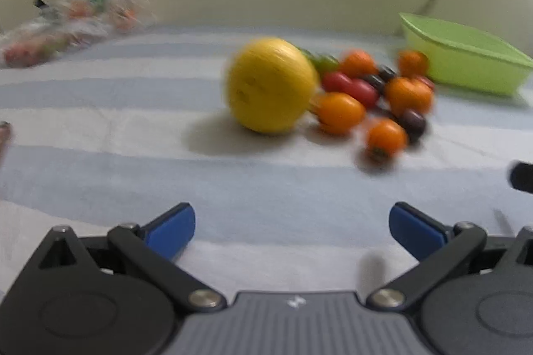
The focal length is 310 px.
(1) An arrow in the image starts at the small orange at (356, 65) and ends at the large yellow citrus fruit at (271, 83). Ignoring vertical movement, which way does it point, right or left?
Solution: left
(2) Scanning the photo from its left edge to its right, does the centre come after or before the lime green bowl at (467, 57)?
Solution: before
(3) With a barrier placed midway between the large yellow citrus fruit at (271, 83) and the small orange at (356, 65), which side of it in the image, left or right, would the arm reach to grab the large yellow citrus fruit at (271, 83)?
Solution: left
